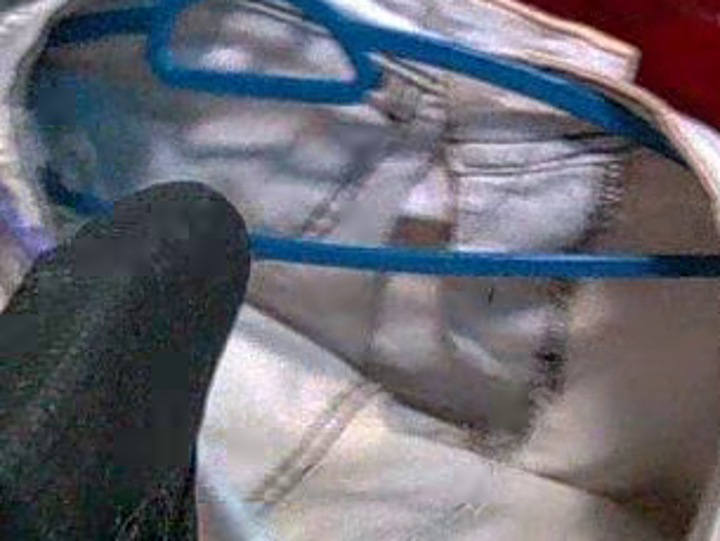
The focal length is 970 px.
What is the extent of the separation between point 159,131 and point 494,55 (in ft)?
0.360

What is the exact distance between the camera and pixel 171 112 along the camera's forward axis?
11.86 inches

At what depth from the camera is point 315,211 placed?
11.93 inches

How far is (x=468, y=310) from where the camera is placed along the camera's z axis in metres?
0.309

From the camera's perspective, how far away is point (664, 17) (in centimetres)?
29.5

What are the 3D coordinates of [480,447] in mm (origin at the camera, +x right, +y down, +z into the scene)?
(39, 56, 315)

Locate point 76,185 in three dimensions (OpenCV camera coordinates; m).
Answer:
(-0.086, -0.027, 0.302)

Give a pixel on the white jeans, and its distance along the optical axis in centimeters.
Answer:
[478, 468], 30.9 centimeters

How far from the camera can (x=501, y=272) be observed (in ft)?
0.904

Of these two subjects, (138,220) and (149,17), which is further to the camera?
(149,17)

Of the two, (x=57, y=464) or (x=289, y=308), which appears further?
(x=289, y=308)

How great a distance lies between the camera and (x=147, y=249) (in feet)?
0.279

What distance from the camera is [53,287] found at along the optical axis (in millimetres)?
79

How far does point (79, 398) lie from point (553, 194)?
21.9 centimetres

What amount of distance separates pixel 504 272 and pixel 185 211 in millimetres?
190

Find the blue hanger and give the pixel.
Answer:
(265, 24)

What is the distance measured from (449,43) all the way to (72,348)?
20.4cm

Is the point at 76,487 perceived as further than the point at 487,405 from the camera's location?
No

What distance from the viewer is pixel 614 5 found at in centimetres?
30.2
